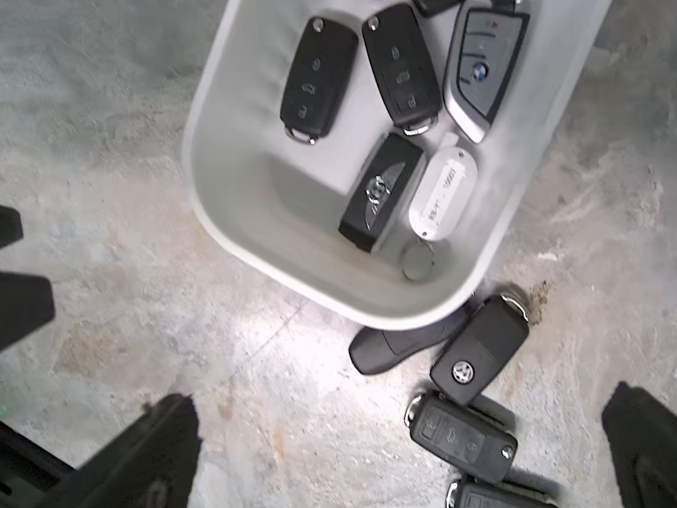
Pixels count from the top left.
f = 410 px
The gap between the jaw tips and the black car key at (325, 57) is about 22.6 cm.
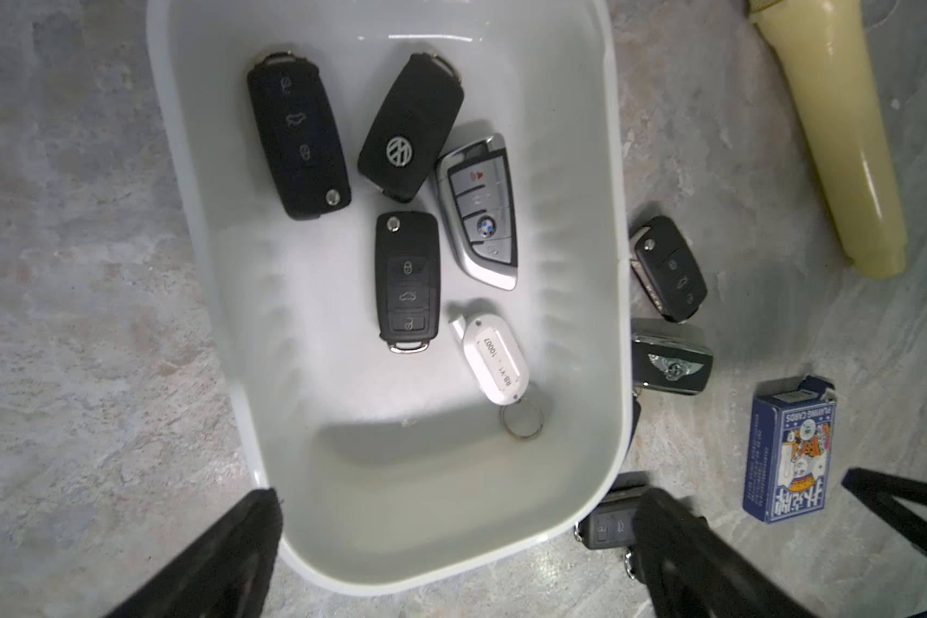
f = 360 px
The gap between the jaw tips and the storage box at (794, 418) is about 30.8 cm.
